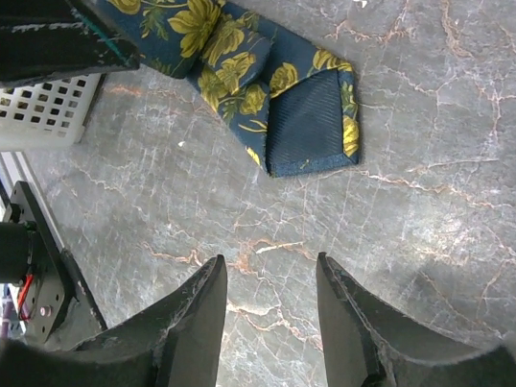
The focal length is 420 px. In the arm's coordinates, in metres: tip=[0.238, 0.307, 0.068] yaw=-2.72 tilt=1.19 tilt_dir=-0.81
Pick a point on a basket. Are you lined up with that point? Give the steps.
Basket: at (21, 118)
Spot straight below the gripper: (352, 271)
Gap right in the image ≈ -0.273 m
Gap up in the image ≈ 0.131 m
Image right, in the arm's axes = (cos(yaw), sin(yaw)) = (cos(-2.72), sin(-2.72)) = (-0.912, -0.409)
Image up, in the arm's axes = (-sin(yaw), cos(yaw)) = (0.409, -0.912)
Move = gap right × image right + gap up × image up = -0.273 × (-0.912, -0.409) + 0.131 × (0.409, -0.912) = (0.303, -0.008) m
Goal = tip + move = (0.238, 0.307) + (0.303, -0.008) = (0.541, 0.299) m
Distance to move = √(0.303² + (-0.008)²) = 0.303 m
Lined up (within 0.02 m)? 0.303 ≥ 0.02, so no
